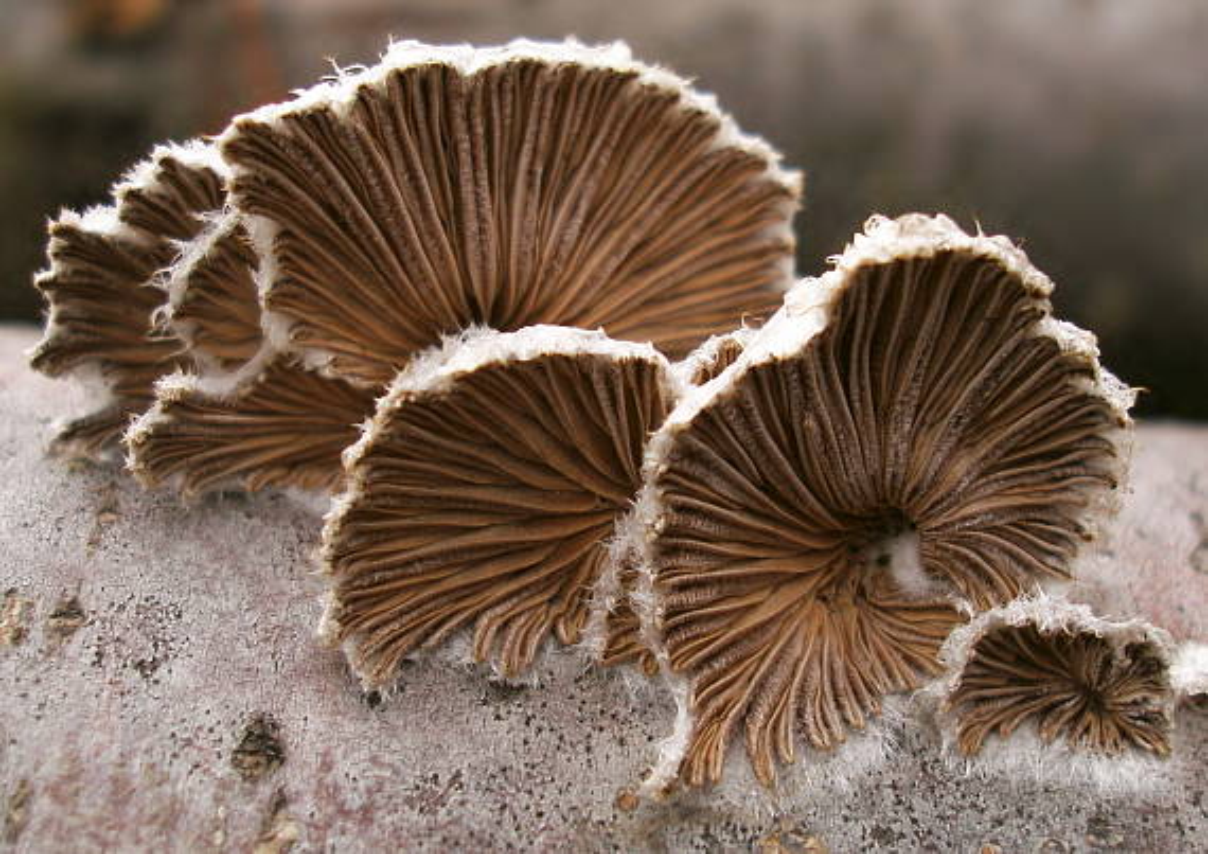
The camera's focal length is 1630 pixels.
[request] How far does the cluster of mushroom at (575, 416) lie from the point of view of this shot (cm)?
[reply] 7.5 centimetres
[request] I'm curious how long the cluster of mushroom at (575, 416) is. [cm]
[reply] 5.7 centimetres
